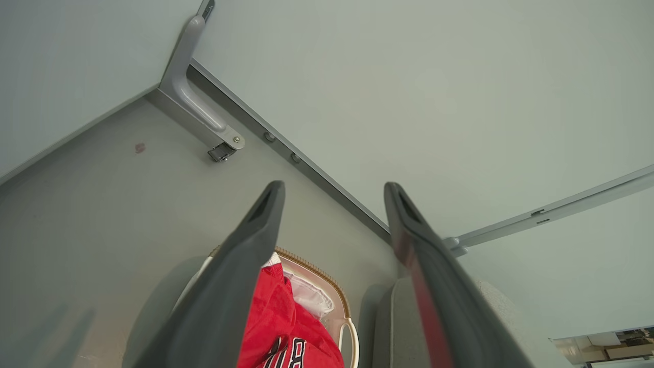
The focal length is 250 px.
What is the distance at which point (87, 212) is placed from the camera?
1.269 feet

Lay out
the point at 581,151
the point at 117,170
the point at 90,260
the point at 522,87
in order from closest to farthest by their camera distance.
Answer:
the point at 90,260, the point at 117,170, the point at 522,87, the point at 581,151

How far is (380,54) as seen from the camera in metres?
0.507

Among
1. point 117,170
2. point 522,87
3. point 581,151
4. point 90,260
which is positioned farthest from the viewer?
point 581,151

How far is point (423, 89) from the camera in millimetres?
537

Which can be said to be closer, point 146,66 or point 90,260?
point 90,260

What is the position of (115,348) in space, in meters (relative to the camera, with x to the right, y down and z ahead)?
(-0.305, 0.247, 0.338)

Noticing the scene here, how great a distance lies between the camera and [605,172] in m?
0.583

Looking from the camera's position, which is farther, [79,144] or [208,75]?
[208,75]

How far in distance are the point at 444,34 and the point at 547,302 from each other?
3.845 feet

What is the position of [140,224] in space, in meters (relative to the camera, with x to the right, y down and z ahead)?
(-0.331, 0.085, 0.433)

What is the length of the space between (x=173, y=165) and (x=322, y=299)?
41.5 centimetres

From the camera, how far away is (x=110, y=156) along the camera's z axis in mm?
446

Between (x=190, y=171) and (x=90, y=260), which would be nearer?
(x=90, y=260)

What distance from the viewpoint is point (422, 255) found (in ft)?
0.239

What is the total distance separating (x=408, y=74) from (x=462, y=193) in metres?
0.385

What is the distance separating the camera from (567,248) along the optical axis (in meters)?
0.769

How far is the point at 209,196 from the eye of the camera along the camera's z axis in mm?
546

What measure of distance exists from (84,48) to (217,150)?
309 millimetres

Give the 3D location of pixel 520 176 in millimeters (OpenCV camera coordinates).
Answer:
(499, 1, 636)

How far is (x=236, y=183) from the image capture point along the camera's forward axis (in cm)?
61.0

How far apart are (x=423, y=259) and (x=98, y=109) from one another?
50.1 cm

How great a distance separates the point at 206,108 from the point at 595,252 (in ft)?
3.965
